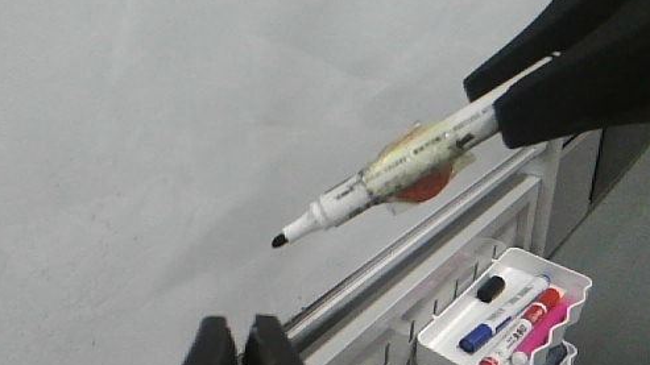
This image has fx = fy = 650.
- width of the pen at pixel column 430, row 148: 16 mm.
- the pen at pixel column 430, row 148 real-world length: 91 mm.
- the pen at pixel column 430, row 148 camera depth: 246 mm.
